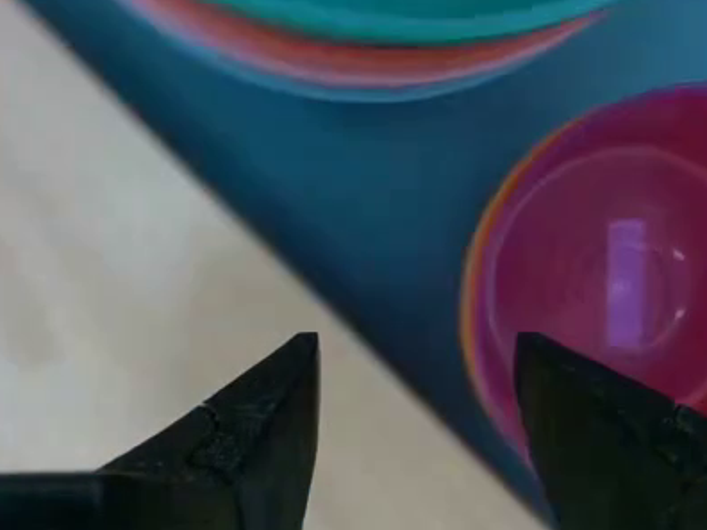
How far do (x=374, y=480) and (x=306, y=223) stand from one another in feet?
0.28

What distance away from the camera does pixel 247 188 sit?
7.78 inches

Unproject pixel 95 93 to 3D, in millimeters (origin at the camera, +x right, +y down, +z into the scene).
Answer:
(-68, -45, 153)

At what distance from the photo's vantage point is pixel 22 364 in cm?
15.5

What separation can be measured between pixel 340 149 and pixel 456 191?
43 millimetres

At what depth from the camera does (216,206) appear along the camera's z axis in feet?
0.51

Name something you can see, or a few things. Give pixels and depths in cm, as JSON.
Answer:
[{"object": "pink bowl", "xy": [682, 272], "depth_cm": 18.1}]

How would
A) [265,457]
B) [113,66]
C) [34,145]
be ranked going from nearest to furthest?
[265,457] → [34,145] → [113,66]

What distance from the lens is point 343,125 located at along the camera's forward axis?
7.78 inches

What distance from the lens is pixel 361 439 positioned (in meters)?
0.16

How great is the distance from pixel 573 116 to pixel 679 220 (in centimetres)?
5.0

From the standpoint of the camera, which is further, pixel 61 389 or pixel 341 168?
pixel 341 168

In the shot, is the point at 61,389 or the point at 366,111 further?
the point at 366,111

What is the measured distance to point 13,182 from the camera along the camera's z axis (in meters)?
0.15

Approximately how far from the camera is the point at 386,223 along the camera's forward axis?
20.0cm

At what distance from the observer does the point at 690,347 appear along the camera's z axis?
180 mm

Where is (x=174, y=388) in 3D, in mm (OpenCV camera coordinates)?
(-49, 34, 159)

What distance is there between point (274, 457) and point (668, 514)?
4.5cm
